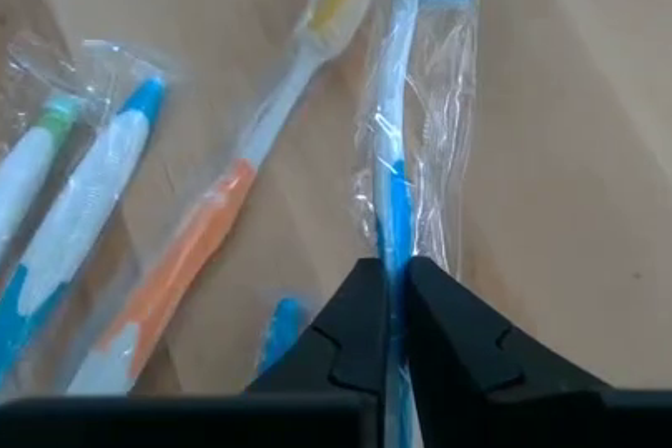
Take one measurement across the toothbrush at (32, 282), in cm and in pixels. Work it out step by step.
Physical size ≈ 1.3 cm
Edge pixels: (15, 272), (58, 298)
Size in the image = √((58 - 15)² + (298 - 272)²) = 50 px
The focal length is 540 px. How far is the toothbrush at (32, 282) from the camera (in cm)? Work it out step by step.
Depth = focal length · physical size / size in the image = 540 · 1.3 / 50 = 14.0 cm
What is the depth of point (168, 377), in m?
0.134
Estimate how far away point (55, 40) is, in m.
0.160
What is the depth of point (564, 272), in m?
0.127
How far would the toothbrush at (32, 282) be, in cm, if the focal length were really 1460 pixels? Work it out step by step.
Depth = focal length · physical size / size in the image = 1460 · 1.3 / 50 = 38.0 cm
